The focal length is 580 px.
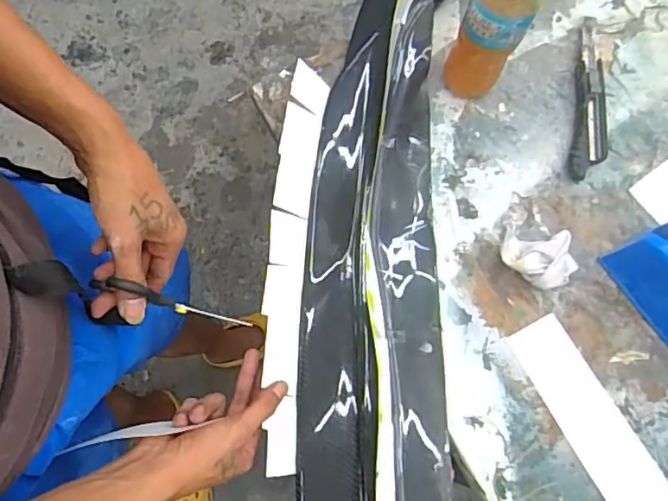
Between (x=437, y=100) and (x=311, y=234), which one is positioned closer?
(x=311, y=234)

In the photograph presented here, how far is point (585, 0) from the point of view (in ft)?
2.399

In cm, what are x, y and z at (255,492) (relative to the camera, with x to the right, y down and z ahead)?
(-17.2, 52.7, 124.7)

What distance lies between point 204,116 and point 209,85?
9.2cm

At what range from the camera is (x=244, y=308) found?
1348 millimetres

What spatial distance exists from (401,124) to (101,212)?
0.359m

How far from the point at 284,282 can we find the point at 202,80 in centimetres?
111.8

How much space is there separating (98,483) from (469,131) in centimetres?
52.1

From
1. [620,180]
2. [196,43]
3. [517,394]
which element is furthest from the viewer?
[196,43]

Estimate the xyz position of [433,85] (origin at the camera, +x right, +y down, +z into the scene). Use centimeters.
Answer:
(11.4, -19.0, 69.1)

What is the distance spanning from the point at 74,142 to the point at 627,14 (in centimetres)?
65.8

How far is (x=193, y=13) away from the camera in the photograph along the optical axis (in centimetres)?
160.2

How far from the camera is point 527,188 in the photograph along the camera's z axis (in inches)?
26.03

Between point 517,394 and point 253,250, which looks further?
point 253,250

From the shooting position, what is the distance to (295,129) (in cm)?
61.4

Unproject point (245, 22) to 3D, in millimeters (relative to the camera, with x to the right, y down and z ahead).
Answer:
(-245, -628, 1607)

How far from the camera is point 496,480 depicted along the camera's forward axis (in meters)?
0.571

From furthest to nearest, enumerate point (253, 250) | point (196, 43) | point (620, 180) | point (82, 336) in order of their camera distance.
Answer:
point (196, 43) → point (253, 250) → point (620, 180) → point (82, 336)

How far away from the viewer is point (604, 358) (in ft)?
2.000

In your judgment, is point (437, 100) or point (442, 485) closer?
point (442, 485)

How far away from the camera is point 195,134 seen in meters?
1.492

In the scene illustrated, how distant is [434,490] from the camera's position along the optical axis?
53.1 cm

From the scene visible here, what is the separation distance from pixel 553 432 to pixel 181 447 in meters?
0.363
